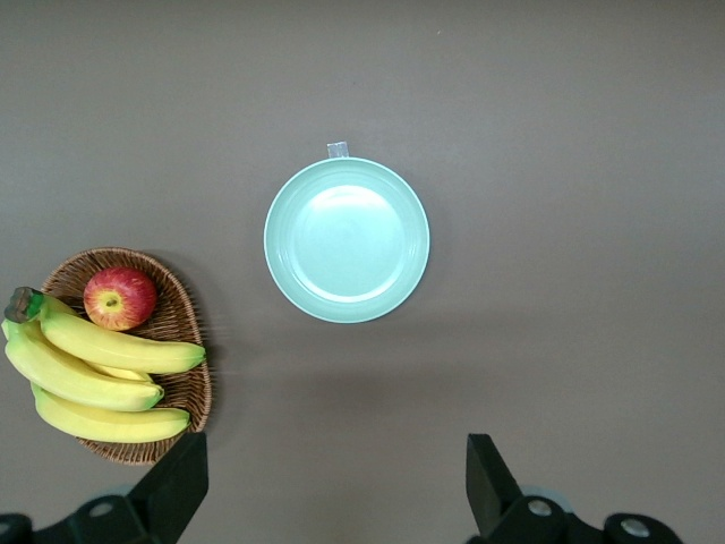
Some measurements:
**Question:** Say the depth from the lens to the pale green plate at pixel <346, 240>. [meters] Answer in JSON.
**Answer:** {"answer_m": 0.543}

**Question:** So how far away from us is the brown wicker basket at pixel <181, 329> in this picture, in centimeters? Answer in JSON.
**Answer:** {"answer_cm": 55.0}

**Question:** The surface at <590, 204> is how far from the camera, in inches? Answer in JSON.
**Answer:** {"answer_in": 20.9}

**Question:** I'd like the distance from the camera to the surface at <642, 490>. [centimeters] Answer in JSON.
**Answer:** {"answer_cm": 56.8}

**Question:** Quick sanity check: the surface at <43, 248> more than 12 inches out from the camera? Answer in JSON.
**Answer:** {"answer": true}

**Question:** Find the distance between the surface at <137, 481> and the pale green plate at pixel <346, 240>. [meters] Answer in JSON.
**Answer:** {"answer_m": 0.438}

